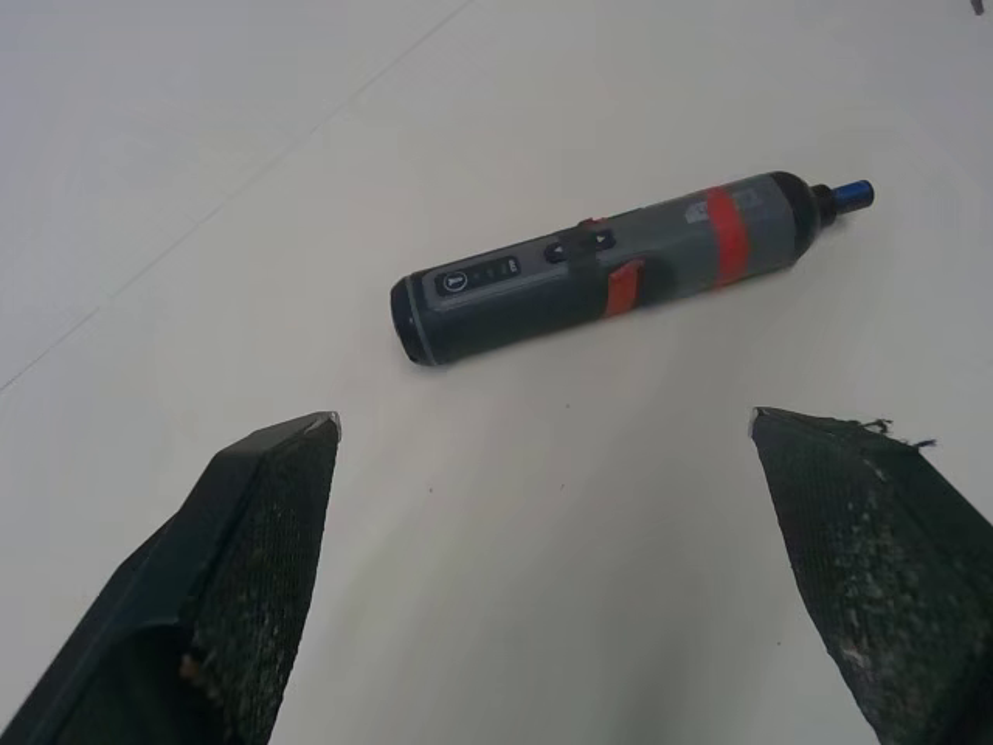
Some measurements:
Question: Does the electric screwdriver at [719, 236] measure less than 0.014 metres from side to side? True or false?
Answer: false

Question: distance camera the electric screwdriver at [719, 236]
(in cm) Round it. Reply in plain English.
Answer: Along the camera's viewing axis, the electric screwdriver at [719, 236] is 21 centimetres out.

